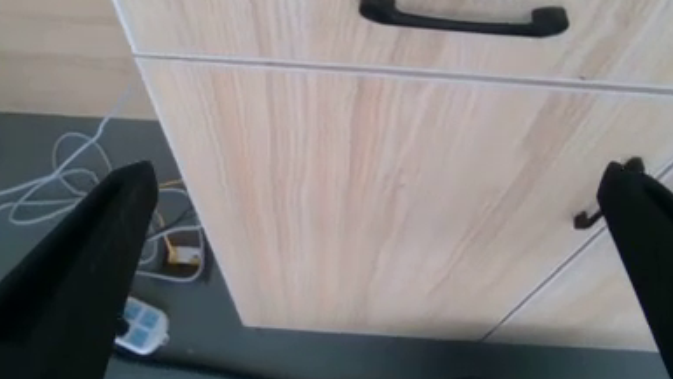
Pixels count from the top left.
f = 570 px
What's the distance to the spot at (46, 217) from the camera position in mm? 1128 millimetres
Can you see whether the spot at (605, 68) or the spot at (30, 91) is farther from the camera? the spot at (30, 91)
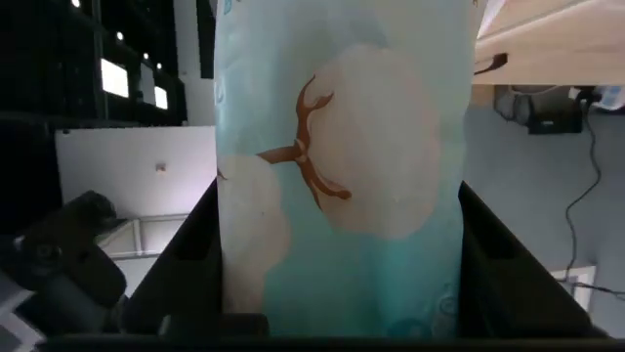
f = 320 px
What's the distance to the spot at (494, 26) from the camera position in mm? 343 millimetres
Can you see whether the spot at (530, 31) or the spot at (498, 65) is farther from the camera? the spot at (498, 65)
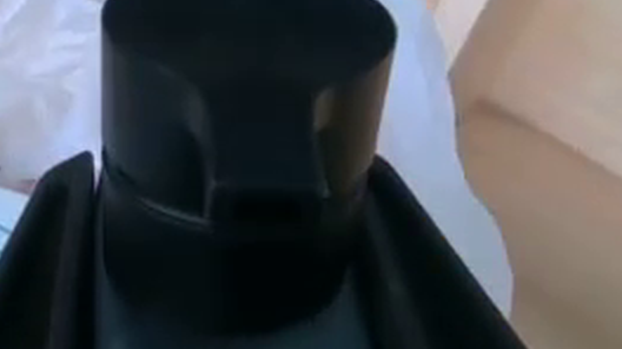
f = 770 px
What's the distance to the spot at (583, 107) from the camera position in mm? 406 millimetres
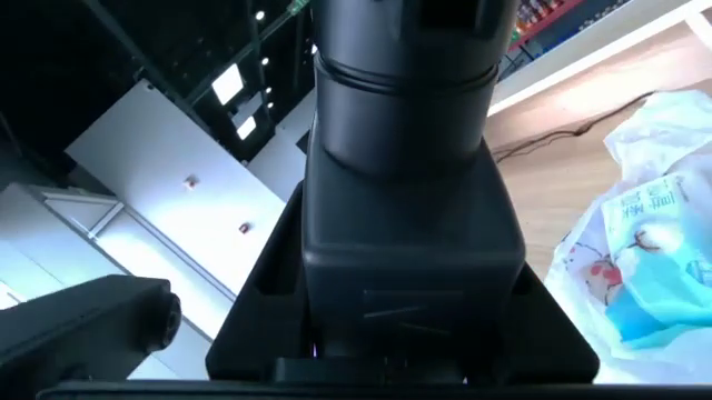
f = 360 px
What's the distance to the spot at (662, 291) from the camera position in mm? 317 millimetres
